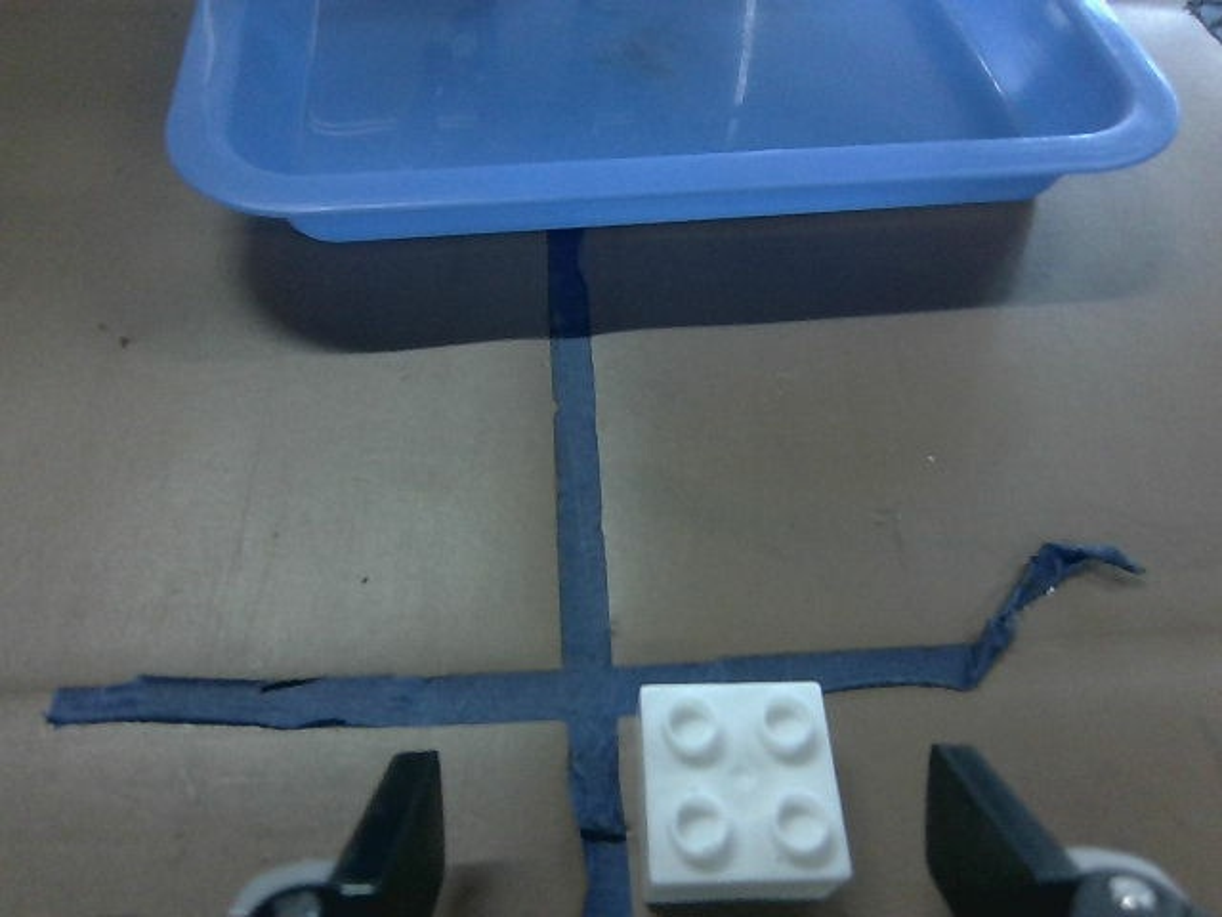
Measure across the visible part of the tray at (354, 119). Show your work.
Physical span ≈ 25.6 cm
Opposite edges: (168, 120), (1177, 120)
Apparent span = 1177 - 168 = 1009 px
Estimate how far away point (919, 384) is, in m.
0.220
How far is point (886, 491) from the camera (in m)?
0.203
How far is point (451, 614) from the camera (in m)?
0.183
